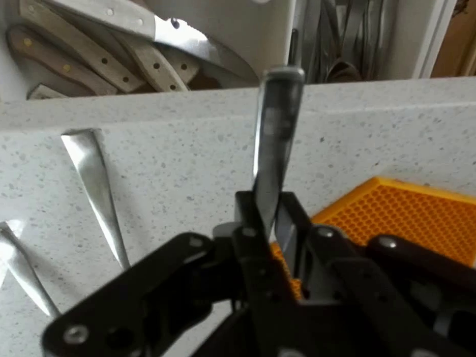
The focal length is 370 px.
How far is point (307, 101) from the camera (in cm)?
22.3
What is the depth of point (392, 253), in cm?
11.5
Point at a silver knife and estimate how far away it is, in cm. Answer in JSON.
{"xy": [101, 6], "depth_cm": 27.3}
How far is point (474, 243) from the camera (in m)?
0.285
